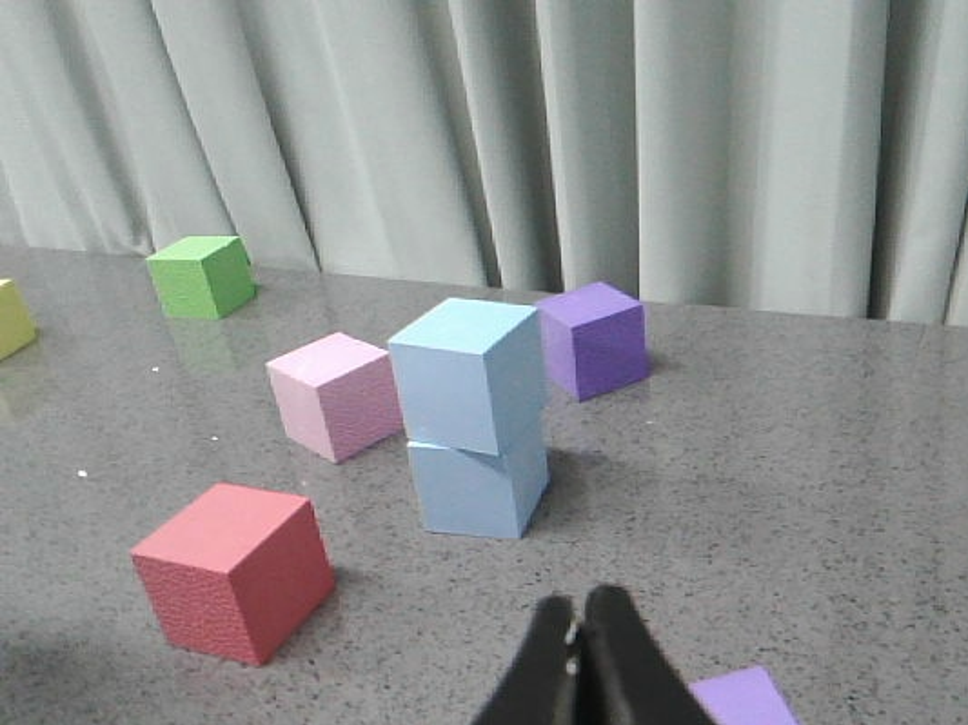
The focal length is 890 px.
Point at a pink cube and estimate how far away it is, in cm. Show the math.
Position in the image: (333, 386)
Opposite edges: (319, 340), (356, 450)
Span in pixels = sqrt((356 - 319)^2 + (450 - 340)^2) = 116 px
Actual span: about 8.3 cm
Depth = focal length * actual span / span in pixels = 890 * 8.3 / 116 = 63.7 cm
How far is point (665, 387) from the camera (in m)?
0.651
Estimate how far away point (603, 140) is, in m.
0.774
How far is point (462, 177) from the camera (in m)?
0.839
